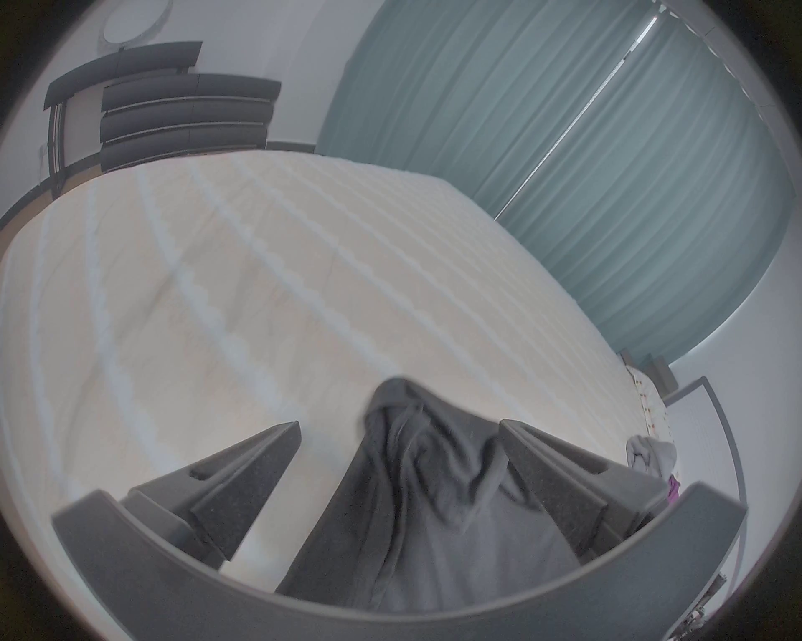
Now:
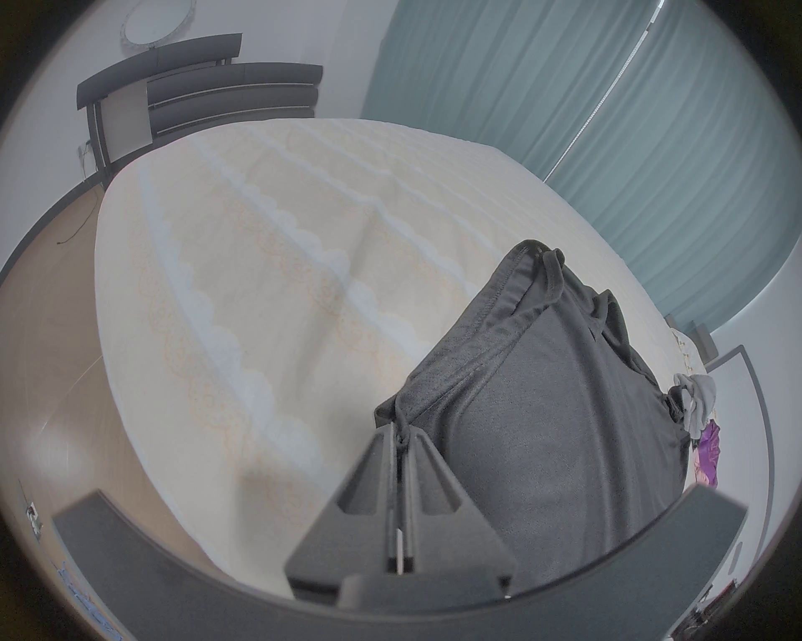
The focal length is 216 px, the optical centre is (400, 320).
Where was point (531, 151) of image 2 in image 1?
[484, 183]
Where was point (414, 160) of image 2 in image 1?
[251, 217]
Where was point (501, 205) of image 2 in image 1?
[374, 274]
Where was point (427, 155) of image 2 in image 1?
[290, 200]
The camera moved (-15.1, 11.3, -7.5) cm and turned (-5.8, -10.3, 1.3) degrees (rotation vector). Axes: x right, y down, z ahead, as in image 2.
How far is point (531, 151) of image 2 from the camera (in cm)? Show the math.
Match in image 1: (484, 183)
Lens distortion: too large to triangulate
Depth by eye ≈ 101.5 cm
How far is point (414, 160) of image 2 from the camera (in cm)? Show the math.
Match in image 1: (251, 217)
Lens distortion: too large to triangulate
Depth by eye ≈ 28.2 cm
